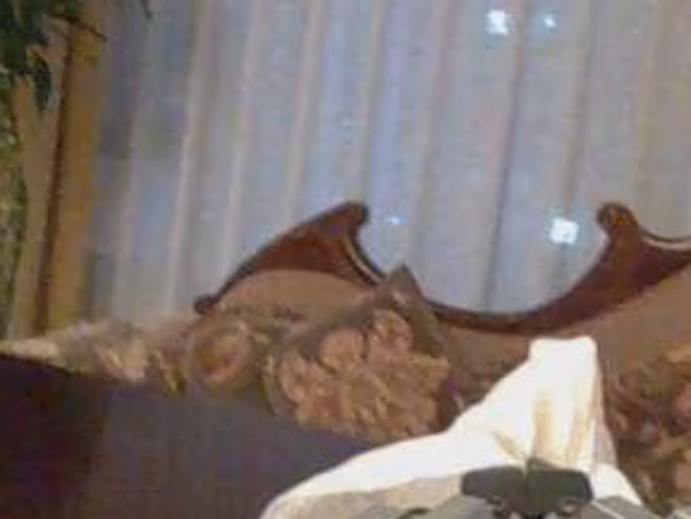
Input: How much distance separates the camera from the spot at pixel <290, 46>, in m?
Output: 2.811
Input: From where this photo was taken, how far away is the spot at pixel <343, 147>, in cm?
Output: 276.0
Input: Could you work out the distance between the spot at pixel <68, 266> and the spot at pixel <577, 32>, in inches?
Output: 67.7
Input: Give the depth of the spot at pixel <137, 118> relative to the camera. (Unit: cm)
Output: 302.5
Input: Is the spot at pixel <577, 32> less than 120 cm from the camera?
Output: No.
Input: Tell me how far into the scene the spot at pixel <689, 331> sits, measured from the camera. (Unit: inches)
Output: 65.7
